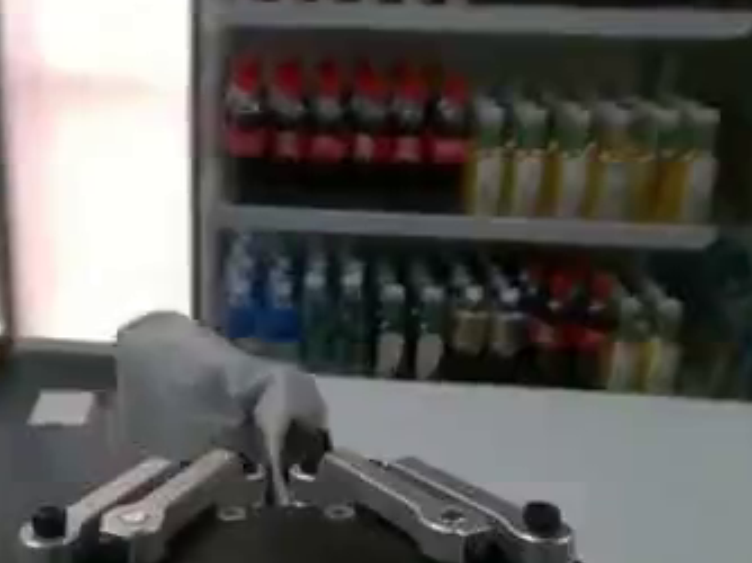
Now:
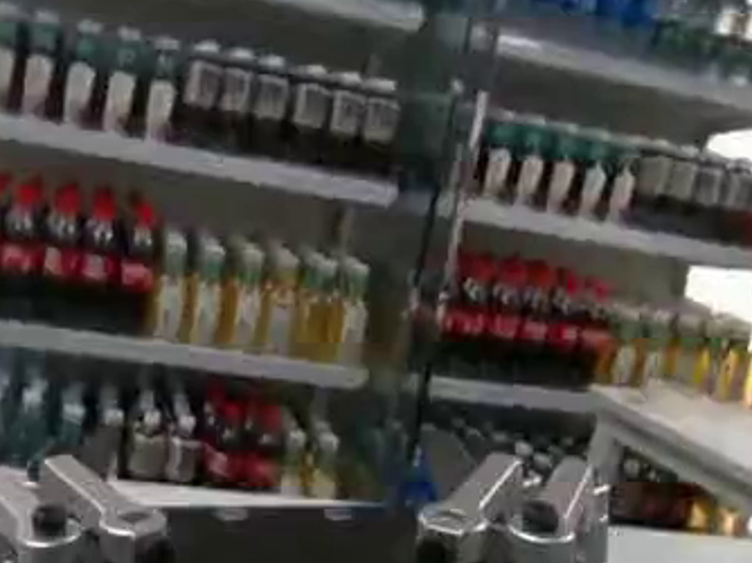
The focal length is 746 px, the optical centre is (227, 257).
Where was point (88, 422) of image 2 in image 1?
[408, 301]
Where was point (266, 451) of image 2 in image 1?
[598, 320]
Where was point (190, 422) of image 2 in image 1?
[513, 294]
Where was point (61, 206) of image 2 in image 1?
[367, 88]
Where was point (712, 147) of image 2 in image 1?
out of view
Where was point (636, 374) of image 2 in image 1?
out of view
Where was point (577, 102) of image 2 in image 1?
out of view
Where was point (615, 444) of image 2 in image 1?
out of view
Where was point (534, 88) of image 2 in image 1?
out of view
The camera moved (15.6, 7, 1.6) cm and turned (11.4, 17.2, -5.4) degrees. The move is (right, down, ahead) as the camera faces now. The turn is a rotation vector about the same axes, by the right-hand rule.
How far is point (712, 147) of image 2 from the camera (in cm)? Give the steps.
Same point in image 1: out of view, so can't triangulate
Depth ≈ 198.5 cm
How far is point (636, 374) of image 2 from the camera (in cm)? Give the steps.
Same point in image 1: out of view, so can't triangulate
Depth ≈ 157.2 cm
